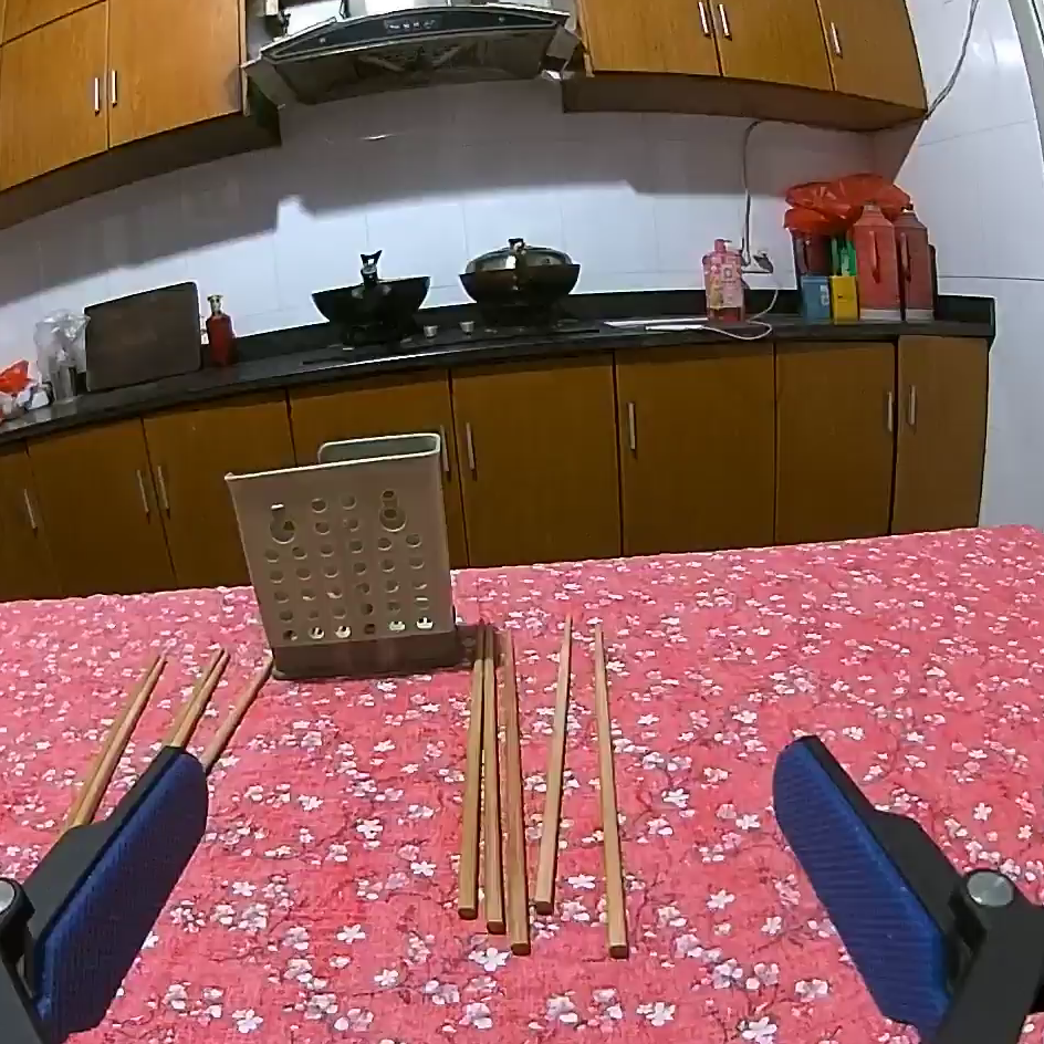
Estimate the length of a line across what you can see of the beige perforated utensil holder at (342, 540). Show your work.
True size ≈ 12.9 cm
Opposite edges: (249, 569), (447, 548)
Size in pixels = √((447 - 249)² + (569 - 548)²) = 199 px
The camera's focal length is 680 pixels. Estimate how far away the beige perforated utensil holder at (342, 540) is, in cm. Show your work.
Distance = focal length × true size / size in pixels = 680 × 12.9 / 199 = 44.1 cm
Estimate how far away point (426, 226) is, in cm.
190.9
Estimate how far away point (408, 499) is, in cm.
40.8
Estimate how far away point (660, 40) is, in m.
1.424
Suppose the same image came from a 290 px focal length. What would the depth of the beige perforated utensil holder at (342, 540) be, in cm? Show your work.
Distance = focal length × true size / size in pixels = 290 × 12.9 / 199 = 18.8 cm
